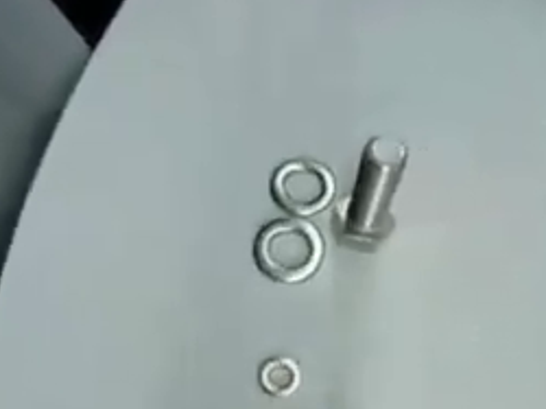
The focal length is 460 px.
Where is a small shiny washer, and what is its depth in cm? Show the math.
Position in the image: (304, 165)
Edge pixels: (271, 188), (335, 188)
Size in the image = 335 - 271 = 64 px
Physical size ≈ 3.5 cm
Distance from the camera = focal length × physical size / size in the image = 460 × 3.5 / 64 = 25.2 cm
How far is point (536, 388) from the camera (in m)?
0.217
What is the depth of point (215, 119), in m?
0.274
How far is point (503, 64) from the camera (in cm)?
31.6
